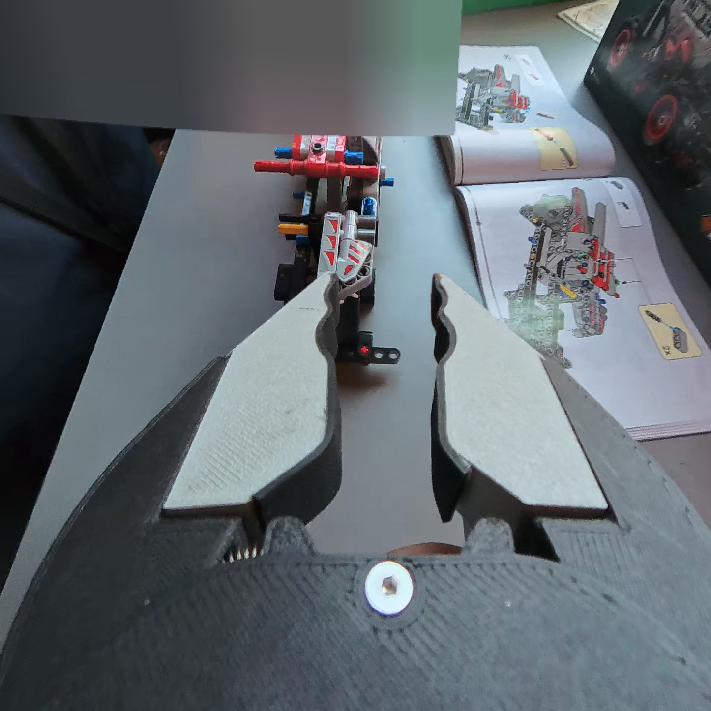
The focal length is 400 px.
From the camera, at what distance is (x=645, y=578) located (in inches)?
2.17

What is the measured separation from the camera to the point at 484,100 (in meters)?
0.32

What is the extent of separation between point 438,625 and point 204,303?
232 mm

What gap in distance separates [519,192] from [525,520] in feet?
0.85

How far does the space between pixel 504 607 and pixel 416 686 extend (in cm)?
1.3

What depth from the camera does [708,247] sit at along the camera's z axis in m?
0.23

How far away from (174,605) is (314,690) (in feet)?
0.07

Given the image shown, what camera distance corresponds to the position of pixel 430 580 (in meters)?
0.05

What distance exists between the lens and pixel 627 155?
294 mm

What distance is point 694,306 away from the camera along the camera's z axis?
0.24 metres

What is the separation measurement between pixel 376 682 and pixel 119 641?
0.03 metres

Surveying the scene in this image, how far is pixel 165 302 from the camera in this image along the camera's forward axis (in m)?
0.25

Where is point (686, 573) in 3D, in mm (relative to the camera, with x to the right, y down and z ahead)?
(46, 30, 55)

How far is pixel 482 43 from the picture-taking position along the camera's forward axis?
36.2cm

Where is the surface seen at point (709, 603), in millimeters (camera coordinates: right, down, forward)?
(47, 32, 52)

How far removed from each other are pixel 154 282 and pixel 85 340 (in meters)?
0.07

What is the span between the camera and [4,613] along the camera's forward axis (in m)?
0.19

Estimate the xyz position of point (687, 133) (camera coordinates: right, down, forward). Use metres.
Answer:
(0.225, -0.152, 0.235)
